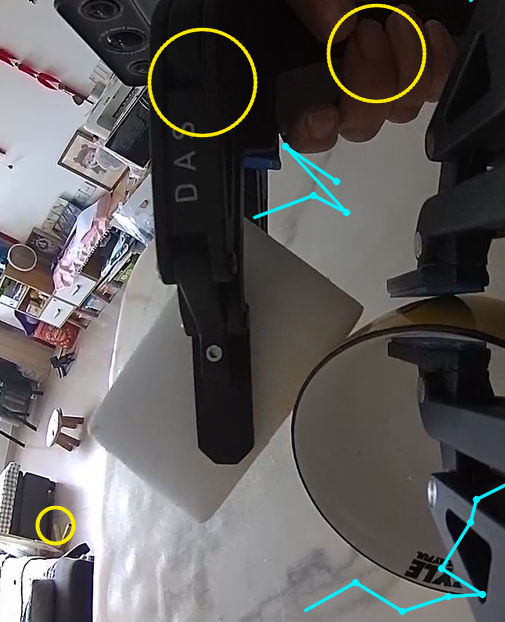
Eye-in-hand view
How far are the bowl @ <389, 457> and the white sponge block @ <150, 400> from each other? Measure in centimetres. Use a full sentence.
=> In the real scene, the bowl @ <389, 457> and the white sponge block @ <150, 400> are separated by 8.9cm, point to point.
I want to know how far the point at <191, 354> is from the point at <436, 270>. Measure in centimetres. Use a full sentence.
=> In the real scene, the point at <191, 354> and the point at <436, 270> are separated by 9.8cm, point to point.
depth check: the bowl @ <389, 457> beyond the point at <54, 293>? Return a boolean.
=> False
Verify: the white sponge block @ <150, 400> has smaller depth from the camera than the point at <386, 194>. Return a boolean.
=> True
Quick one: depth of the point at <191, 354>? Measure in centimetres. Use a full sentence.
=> The depth of the point at <191, 354> is 17.0cm.
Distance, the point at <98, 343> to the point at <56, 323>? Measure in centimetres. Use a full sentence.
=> Going straight from the point at <98, 343> to the point at <56, 323> covers 58.9cm.
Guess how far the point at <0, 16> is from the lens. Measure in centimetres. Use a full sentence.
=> Measured from the camera, the point at <0, 16> is 180.0cm away.
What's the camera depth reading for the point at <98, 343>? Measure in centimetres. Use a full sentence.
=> Looking through the camera, the point at <98, 343> is about 319.1cm away.
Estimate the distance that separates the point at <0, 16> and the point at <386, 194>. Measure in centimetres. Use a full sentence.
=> The real-world distance between the point at <0, 16> and the point at <386, 194> is approximately 248.7cm.
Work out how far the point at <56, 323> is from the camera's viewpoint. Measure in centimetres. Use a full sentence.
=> The point at <56, 323> appears at a camera distance of 352.2cm.
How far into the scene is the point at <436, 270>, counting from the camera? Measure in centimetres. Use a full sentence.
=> The distance between the camera and the point at <436, 270> comes out to 9.8cm.
